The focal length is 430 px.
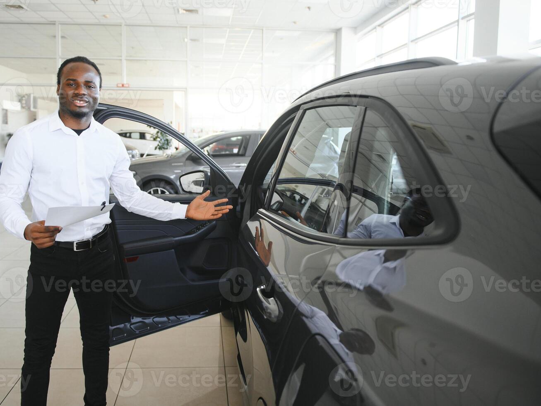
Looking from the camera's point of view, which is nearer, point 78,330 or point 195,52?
point 78,330

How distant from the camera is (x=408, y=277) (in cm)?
74

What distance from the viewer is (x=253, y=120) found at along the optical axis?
11.3 m

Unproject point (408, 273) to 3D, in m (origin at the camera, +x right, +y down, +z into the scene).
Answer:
(0.24, 0.12, 0.74)

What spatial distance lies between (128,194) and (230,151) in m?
4.99

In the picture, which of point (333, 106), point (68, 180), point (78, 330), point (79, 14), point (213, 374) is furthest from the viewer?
point (79, 14)

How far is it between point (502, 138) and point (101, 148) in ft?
5.15

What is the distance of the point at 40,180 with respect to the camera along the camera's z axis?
170cm

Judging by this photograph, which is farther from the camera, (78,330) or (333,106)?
(78,330)

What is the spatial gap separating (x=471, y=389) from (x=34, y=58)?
1236 centimetres

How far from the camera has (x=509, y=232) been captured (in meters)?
0.64

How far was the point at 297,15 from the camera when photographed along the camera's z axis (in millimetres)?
10149

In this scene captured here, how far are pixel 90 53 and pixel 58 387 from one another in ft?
36.8

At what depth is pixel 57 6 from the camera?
9256 mm

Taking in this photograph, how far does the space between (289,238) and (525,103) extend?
0.73 meters

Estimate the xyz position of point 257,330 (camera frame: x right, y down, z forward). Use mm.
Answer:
(-42, 400, 1365)

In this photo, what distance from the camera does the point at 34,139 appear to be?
65.7 inches

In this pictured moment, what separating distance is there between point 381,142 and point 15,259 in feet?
16.2

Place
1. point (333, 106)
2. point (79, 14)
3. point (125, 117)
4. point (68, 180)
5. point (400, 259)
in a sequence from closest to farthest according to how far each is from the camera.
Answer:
point (400, 259)
point (333, 106)
point (68, 180)
point (125, 117)
point (79, 14)

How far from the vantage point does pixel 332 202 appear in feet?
3.83

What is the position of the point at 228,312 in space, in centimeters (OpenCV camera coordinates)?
(-31, 80, 316)

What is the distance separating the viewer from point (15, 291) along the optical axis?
378 cm

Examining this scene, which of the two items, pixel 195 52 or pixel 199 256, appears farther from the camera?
pixel 195 52
